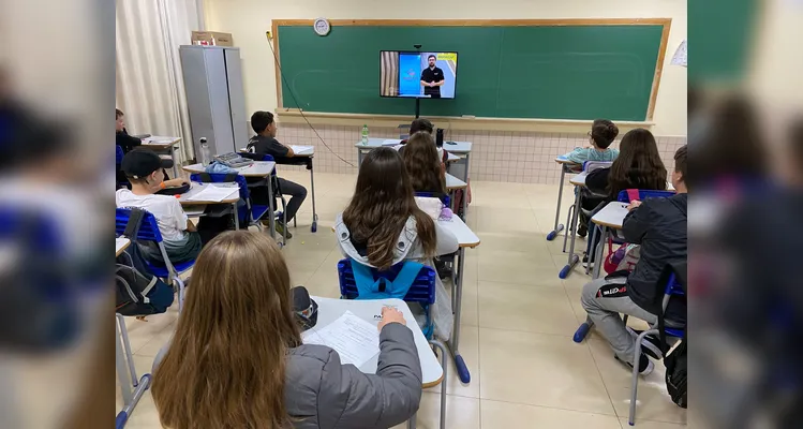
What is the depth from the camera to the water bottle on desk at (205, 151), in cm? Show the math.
Edge pixels: (202, 136), (206, 166)
Physical size across the line of sight ~ 23.7 cm
Size in the image = sqrt((206 - 202)**2 + (166 - 136)**2) = 30 px
Focal length ~ 450 px
Distance from the camera = focal length * physical size / size in the image = 450 * 23.7 / 30 = 355.5 cm
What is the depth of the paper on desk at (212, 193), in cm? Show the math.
Edge pixels: (186, 200), (239, 188)
Physical size across the line of sight ~ 34.2 cm
Size in the image = sqrt((239 - 186)**2 + (200 - 188)**2) = 54 px
Distance from the camera = focal length * physical size / size in the image = 450 * 34.2 / 54 = 285.0 cm
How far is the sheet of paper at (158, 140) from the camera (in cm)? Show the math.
Edge pixels: (142, 139), (178, 140)
Physical size across the line of sight ~ 36.8 cm
Size in the image = sqrt((178 - 142)**2 + (140 - 139)**2) = 36 px
Distance from the camera = focal length * physical size / size in the image = 450 * 36.8 / 36 = 460.0 cm
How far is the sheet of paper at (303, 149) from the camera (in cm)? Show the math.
Edge pixels: (290, 146), (314, 147)
Physical size across the line of sight ~ 23.1 cm
Size in the image = sqrt((314 - 290)**2 + (147 - 146)**2) = 24 px
Distance from the camera = focal length * physical size / size in the image = 450 * 23.1 / 24 = 433.1 cm
